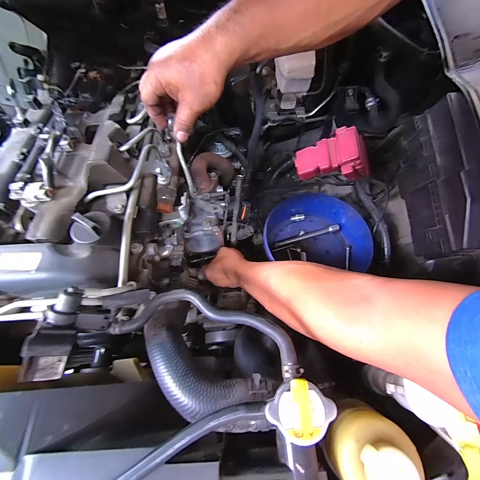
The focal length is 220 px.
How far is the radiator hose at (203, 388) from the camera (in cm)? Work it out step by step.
Edges: (161, 307), (263, 401)
Actual span ≈ 16.1 cm
Apparent span = √((263 − 161)² + (401 − 307)²) = 139 px
Distance = focal length × actual span ÷ apparent span = 220 × 16.1 ÷ 139 = 25.5 cm
